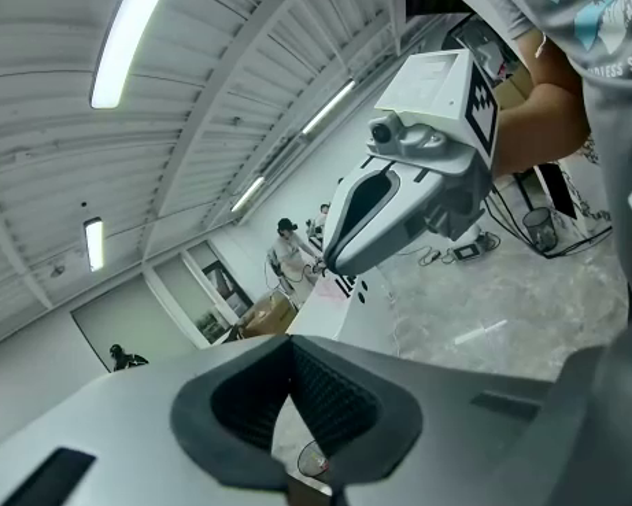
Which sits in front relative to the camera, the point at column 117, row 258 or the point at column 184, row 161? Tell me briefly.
Closer: the point at column 184, row 161

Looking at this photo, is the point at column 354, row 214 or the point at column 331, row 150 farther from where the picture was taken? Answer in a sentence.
I think the point at column 331, row 150.

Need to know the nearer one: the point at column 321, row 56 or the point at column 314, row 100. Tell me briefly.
Should be the point at column 321, row 56.

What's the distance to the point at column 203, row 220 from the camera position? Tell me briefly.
Maybe 408cm.

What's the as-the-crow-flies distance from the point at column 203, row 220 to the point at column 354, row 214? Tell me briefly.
Around 468cm, point to point.

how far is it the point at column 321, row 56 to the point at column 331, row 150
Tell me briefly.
Approximately 197cm.

